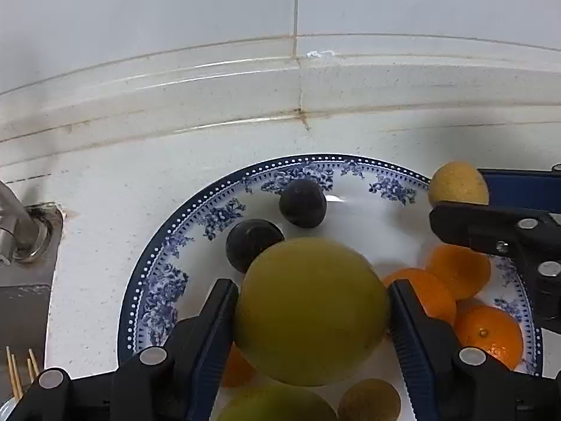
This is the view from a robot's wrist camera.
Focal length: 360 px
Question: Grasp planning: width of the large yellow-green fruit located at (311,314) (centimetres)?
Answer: 4.3

